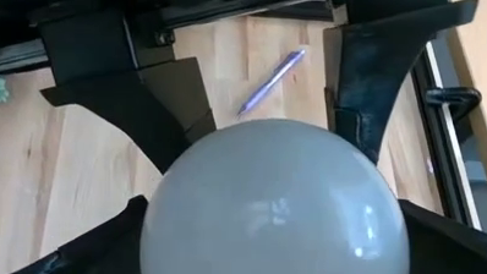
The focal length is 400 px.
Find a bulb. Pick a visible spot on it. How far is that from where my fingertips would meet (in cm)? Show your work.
Where the fingertips would meet: at (275, 217), depth ≈ 10.9 cm
Bulb: at (275, 239), depth ≈ 8.1 cm
Ahead = object depth − fingertip depth = 8.1 − 10.9 = -2.8 cm
Right of the fingertips ≈ -0.2 cm
Down from the fingertips ≈ 0.0 cm
Total distance = √(ahead² + right² + down²) = √((-2.8)² + (-0.2)² + 0.0²) = 2.8 cm
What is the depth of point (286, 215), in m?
0.081
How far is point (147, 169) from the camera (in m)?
0.453
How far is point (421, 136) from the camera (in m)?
0.515
